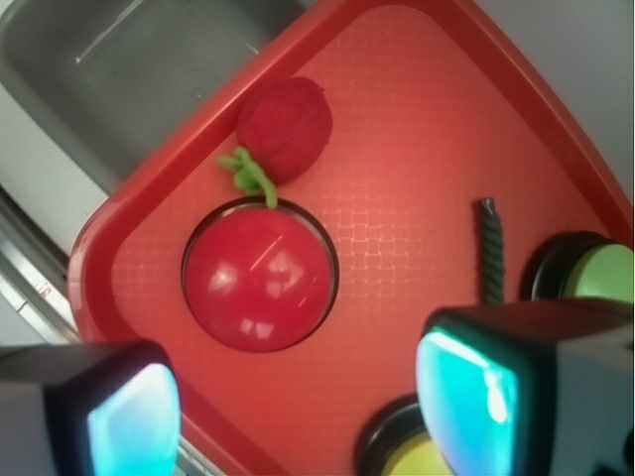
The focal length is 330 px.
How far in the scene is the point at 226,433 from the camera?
0.608 feet

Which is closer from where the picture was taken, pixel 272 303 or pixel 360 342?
pixel 272 303

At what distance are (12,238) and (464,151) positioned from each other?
0.273m

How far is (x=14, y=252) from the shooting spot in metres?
0.173

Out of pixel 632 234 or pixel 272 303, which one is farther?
pixel 632 234

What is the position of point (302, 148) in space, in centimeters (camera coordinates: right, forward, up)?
(0.0, 15.3, 4.4)

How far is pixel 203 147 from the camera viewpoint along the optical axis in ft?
0.588

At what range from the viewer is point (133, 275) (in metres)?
0.185

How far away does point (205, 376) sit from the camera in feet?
0.617

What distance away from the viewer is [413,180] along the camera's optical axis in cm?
19.6

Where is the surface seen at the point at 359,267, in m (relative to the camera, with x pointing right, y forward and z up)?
(0.034, 0.193, -0.014)

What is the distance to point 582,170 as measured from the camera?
200 millimetres

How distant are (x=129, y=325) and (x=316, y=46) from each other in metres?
0.196

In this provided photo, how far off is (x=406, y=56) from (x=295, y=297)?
0.162m

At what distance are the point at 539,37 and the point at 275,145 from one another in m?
0.209

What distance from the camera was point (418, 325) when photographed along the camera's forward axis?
196 mm

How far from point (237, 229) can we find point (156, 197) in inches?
2.41

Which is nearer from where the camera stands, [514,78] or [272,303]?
[272,303]

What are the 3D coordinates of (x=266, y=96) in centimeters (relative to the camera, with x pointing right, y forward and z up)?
(-1.6, 14.9, 6.7)

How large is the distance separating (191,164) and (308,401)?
0.501 feet

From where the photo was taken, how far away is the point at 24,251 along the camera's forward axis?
0.174m
